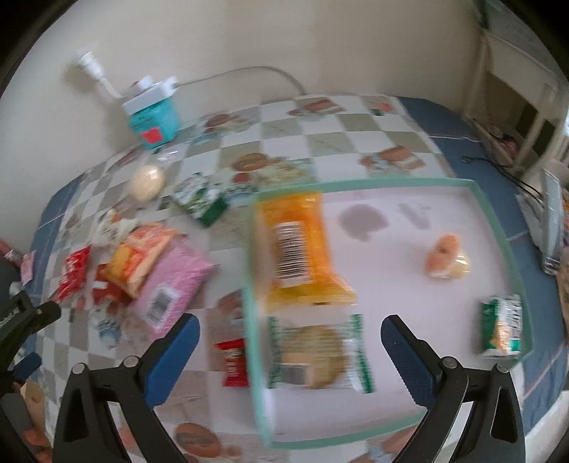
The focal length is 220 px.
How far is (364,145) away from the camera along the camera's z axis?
281mm

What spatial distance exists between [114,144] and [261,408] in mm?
611

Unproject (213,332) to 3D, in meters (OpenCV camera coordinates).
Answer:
(-0.070, 0.076, 0.186)

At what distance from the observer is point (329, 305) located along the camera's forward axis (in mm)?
186

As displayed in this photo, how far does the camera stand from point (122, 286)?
0.166 meters

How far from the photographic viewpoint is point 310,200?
0.190 meters

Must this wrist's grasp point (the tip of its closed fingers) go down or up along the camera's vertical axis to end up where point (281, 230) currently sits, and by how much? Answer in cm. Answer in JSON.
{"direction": "up", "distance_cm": 5.2}

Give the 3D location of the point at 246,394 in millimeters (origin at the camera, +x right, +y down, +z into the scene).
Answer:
(-36, 124, 158)

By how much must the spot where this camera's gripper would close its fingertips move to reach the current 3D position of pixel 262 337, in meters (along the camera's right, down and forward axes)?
(-0.023, 0.035, 0.041)

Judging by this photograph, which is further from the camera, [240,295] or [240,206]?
[240,206]

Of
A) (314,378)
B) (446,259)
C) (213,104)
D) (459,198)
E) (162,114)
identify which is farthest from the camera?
(213,104)

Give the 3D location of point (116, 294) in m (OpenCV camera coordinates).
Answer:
(-0.194, 0.048, 0.188)

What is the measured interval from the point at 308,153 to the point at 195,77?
29.2 cm

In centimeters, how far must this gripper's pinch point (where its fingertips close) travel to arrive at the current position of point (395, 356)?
6.7

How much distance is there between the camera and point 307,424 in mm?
141

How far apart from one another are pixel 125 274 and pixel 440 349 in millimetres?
306

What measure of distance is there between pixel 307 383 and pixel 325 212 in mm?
167

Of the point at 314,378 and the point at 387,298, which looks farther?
the point at 387,298

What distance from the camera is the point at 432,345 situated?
0.156 meters

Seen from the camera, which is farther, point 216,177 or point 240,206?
point 216,177

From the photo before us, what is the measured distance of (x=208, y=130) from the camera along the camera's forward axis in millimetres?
347

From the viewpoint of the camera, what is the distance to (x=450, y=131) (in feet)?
0.987

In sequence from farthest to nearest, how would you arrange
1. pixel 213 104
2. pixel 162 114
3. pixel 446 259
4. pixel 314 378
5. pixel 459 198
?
pixel 213 104 > pixel 162 114 > pixel 459 198 > pixel 446 259 > pixel 314 378

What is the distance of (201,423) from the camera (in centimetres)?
14.5

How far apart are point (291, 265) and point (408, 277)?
118 millimetres

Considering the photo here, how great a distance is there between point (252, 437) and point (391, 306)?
174mm

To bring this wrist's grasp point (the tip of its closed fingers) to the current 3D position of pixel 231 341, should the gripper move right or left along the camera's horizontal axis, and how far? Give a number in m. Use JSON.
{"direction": "left", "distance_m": 0.053}
